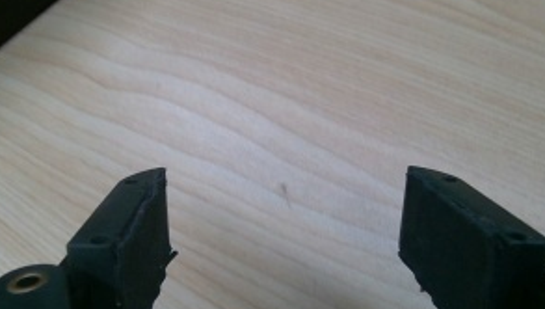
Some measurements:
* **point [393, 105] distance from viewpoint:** 7 inches
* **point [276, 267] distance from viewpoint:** 5 inches
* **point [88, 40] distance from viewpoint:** 8 inches
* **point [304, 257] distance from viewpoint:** 5 inches
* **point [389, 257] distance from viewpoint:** 5 inches
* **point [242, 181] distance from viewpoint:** 6 inches
